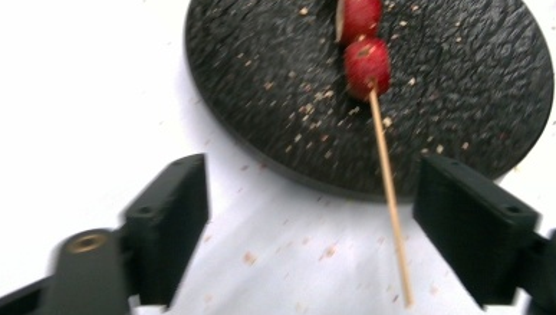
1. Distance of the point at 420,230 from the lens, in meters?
About 0.155 metres.
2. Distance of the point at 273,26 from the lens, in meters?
About 0.189 metres.
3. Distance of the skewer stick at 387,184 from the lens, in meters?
About 0.140 metres.
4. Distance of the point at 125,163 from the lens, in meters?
About 0.162 metres.
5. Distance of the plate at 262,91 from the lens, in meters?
About 0.166 metres.
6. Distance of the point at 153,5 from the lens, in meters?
About 0.207 metres.
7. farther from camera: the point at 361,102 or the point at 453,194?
The point at 361,102.
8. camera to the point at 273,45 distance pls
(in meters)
About 0.183 metres.
